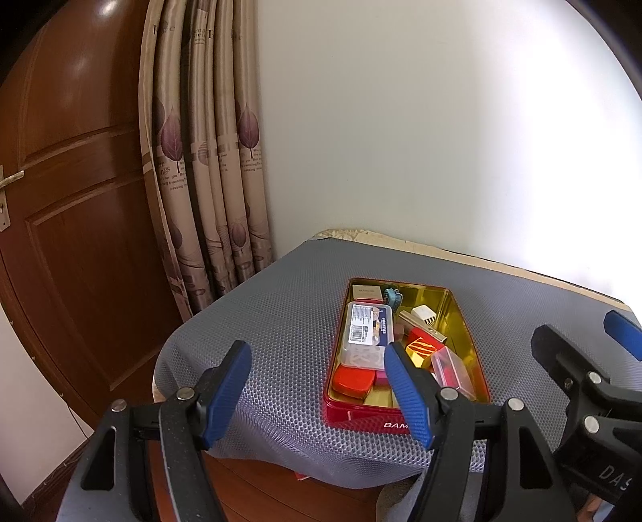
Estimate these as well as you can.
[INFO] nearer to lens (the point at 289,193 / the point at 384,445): The point at 384,445.
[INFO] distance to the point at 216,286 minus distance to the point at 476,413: 31.1 in.
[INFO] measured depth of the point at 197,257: 29.0 in.
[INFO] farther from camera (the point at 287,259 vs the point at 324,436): The point at 287,259.
